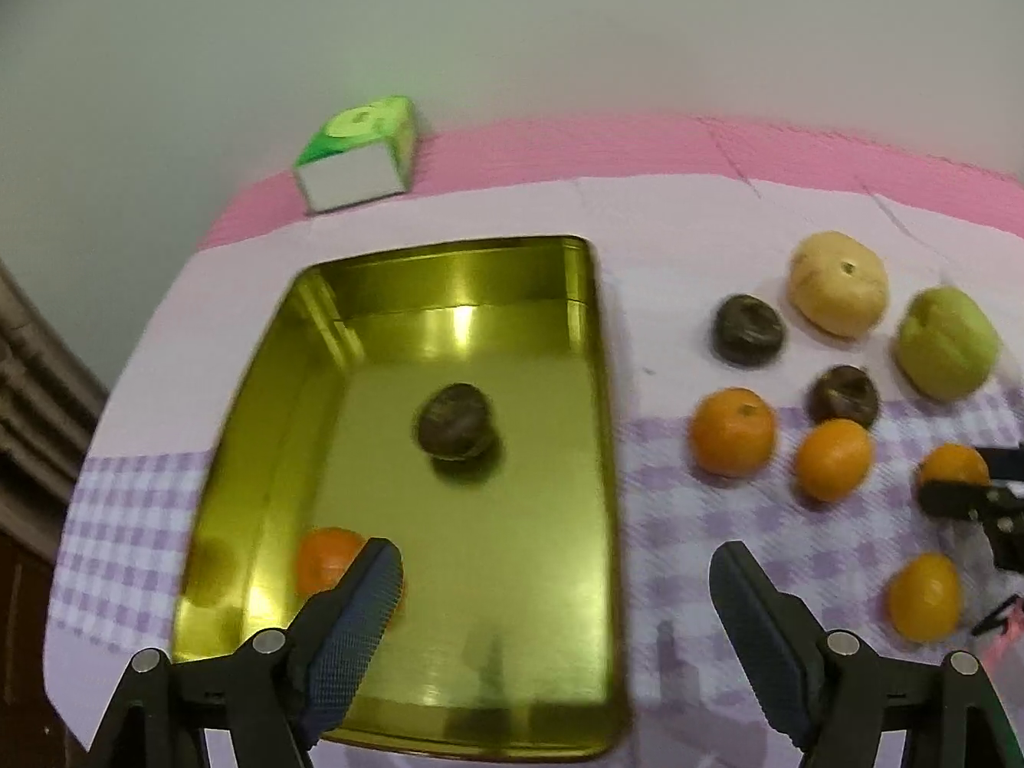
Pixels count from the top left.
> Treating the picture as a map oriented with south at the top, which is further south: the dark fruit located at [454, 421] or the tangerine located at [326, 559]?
the dark fruit
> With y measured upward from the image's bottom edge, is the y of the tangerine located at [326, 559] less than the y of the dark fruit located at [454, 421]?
yes
